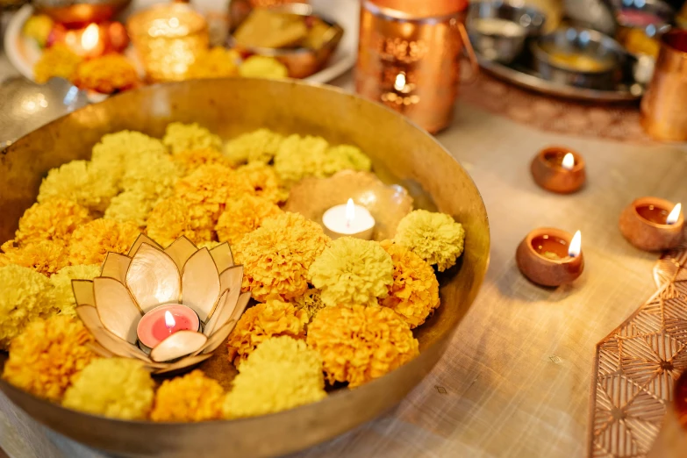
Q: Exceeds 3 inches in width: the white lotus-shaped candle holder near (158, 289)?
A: Yes
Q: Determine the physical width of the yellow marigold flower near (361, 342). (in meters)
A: About 0.067 meters.
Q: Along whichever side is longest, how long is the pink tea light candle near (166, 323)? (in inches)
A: close to 1.6 inches
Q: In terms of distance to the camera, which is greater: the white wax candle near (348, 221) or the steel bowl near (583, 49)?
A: Farther: the steel bowl
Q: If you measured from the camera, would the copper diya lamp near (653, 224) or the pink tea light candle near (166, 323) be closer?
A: Looks like the pink tea light candle.
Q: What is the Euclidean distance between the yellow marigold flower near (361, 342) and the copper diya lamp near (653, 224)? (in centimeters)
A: About 26.8 centimeters.
